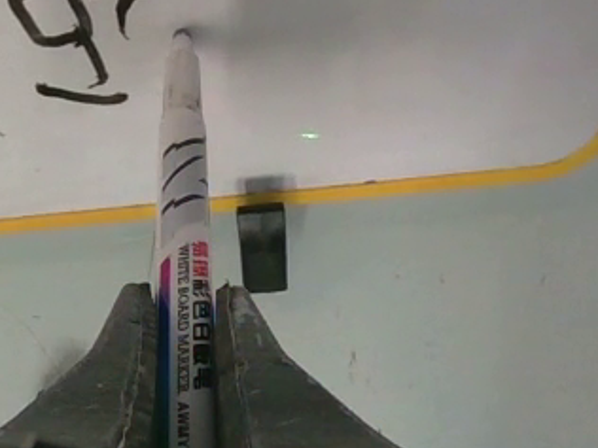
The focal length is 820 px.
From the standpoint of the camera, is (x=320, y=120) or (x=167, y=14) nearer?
(x=167, y=14)

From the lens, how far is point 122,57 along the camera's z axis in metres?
0.187

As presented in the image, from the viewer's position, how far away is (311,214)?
10.05 inches

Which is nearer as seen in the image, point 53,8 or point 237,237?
point 53,8

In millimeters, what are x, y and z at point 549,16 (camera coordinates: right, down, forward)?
(57, -48, 195)

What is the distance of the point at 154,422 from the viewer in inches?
3.29

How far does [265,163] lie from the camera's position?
218 mm

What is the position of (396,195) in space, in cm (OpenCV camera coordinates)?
(2.9, -0.9, 25.7)

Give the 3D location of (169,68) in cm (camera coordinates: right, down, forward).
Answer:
(-2.8, -3.4, 17.4)

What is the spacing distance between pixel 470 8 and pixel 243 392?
12.7cm

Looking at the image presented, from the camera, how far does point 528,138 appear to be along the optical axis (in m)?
0.223

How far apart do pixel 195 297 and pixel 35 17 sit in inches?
3.46

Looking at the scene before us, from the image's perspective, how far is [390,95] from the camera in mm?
206

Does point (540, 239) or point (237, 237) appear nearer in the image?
point (237, 237)

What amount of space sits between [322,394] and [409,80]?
12.3 cm

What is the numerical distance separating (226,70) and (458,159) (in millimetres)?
71

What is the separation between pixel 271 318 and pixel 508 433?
80 millimetres

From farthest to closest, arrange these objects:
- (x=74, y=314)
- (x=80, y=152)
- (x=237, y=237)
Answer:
(x=74, y=314), (x=237, y=237), (x=80, y=152)

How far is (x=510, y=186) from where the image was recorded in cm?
26.0

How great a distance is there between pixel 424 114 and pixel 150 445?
5.96 inches

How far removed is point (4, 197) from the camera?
0.707ft

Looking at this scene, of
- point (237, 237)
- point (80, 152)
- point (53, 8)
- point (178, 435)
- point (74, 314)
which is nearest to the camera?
point (178, 435)

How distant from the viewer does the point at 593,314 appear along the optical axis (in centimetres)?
26.1
